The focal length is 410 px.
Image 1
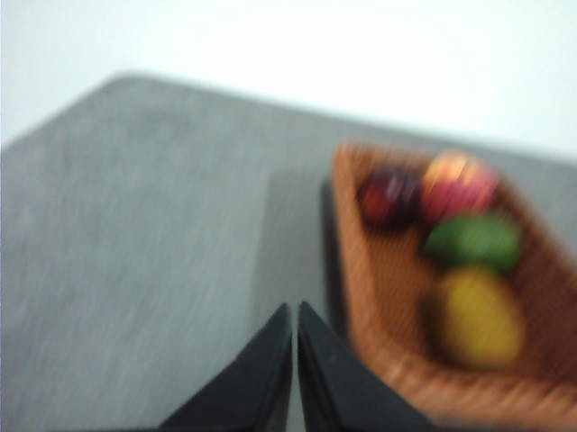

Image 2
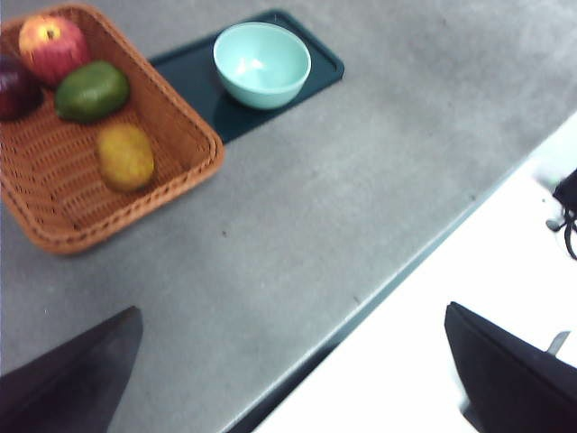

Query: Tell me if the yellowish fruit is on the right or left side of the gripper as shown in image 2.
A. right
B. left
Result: B
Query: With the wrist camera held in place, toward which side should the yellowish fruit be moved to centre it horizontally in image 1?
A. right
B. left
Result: B
